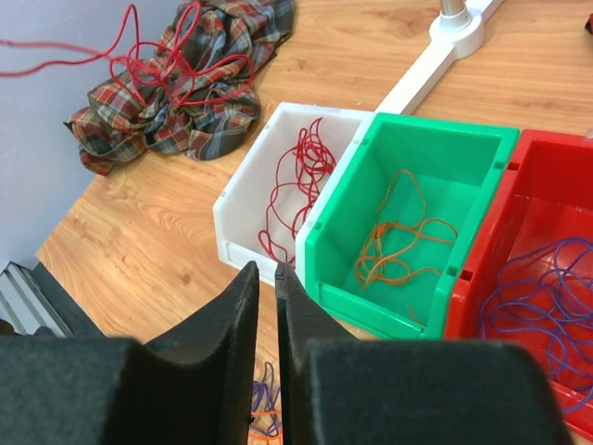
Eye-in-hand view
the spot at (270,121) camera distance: 430 mm
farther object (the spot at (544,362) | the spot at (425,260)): The spot at (425,260)
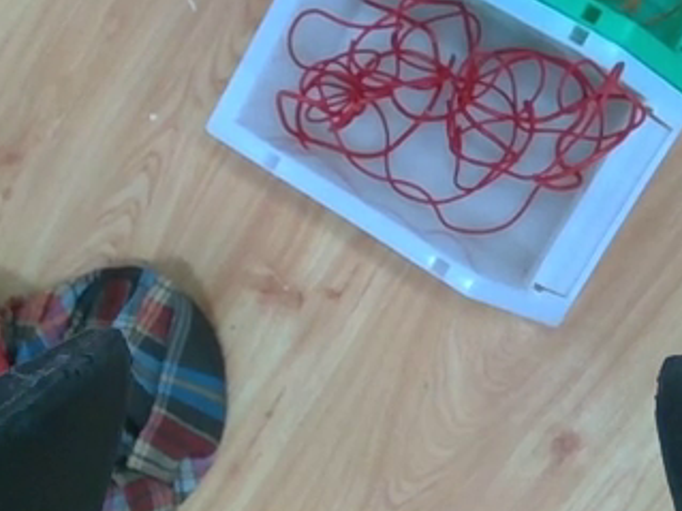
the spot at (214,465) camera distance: 520 mm
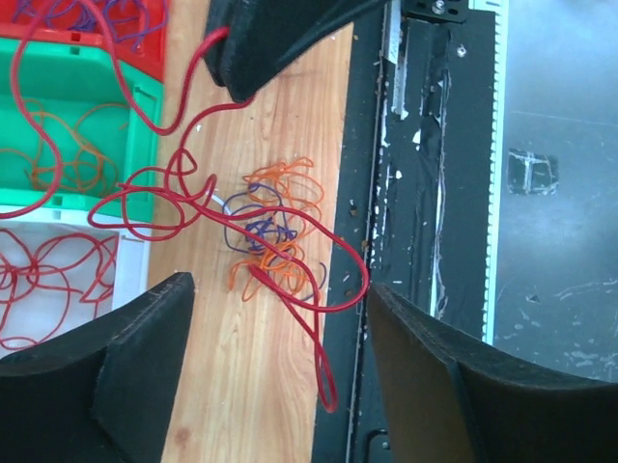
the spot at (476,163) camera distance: 432 mm
